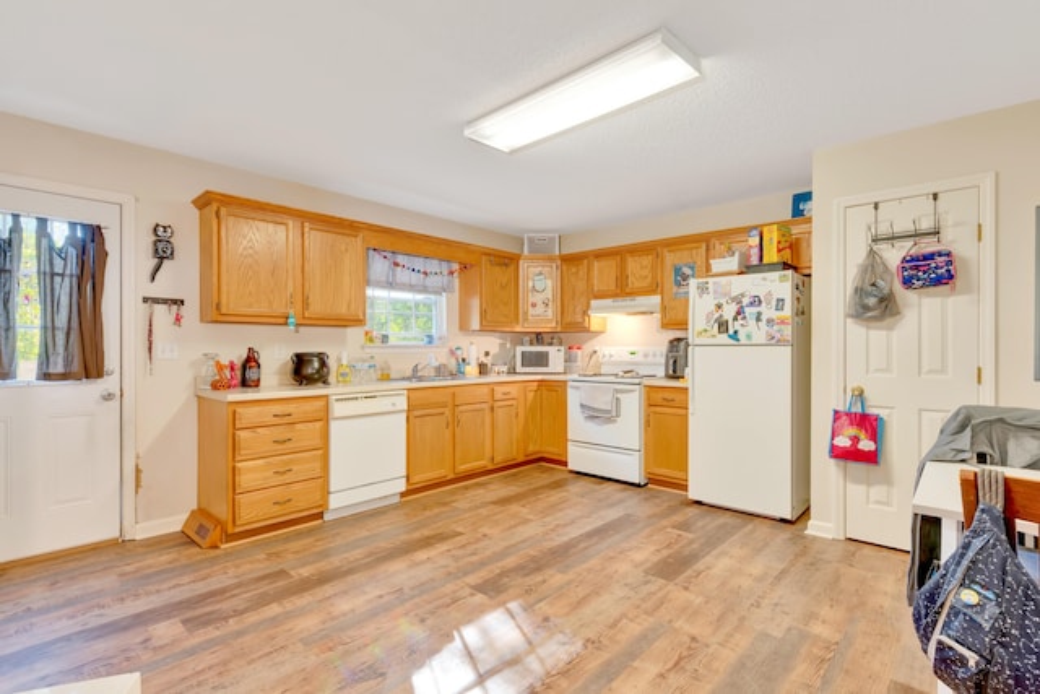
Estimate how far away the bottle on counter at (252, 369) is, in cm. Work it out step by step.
Opposite edges: (252, 347), (250, 387)
True size ~ 28.9 cm
Apparent size = sqrt((252 - 250)**2 + (387 - 347)**2) = 40 px
Focal length ~ 500 px
Depth = focal length * true size / apparent size = 500 * 28.9 / 40 = 361.2 cm
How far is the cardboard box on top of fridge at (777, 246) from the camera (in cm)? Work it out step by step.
Opposite edges: (777, 223), (777, 262)
True size ~ 28.5 cm
Apparent size = 262 - 223 = 39 px
Depth = focal length * true size / apparent size = 500 * 28.5 / 39 = 365.4 cm
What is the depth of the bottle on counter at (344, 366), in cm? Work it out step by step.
Opposite edges: (343, 351), (343, 384)
True size ~ 27.1 cm
Apparent size = 384 - 351 = 33 px
Depth = focal length * true size / apparent size = 500 * 27.1 / 33 = 410.6 cm
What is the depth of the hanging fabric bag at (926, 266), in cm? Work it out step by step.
Opposite edges: (896, 267), (957, 267)
True size ~ 34.1 cm
Apparent size = 957 - 896 = 61 px
Depth = focal length * true size / apparent size = 500 * 34.1 / 61 = 279.5 cm
